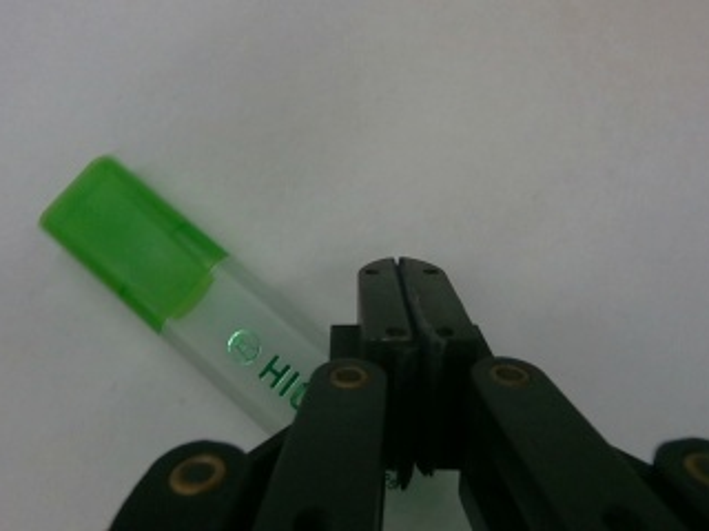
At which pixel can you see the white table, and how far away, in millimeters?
[608,133], 131 millimeters

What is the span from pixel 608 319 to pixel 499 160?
5.0 cm

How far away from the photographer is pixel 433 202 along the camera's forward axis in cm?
12.7

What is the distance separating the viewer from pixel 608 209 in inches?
5.02

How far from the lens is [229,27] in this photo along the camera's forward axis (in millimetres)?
135

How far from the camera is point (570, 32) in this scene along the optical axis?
0.447ft

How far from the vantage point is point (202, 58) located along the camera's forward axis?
0.438 feet

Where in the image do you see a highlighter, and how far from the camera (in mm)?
(180, 293), 121 mm

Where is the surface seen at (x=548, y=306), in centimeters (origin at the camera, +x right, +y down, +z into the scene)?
(5.0, 1.1, 12.3)

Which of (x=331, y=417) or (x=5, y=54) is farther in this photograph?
(x=5, y=54)

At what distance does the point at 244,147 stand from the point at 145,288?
4.5 cm

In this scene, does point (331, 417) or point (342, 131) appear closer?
point (331, 417)

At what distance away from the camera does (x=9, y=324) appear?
121mm

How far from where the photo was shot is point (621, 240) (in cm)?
12.6

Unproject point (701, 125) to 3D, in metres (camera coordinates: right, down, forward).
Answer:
(0.097, -0.039, 0.132)

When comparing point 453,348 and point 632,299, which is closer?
point 453,348

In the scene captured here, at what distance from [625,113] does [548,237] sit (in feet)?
0.141

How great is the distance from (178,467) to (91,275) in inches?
3.32

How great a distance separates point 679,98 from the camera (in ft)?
0.437
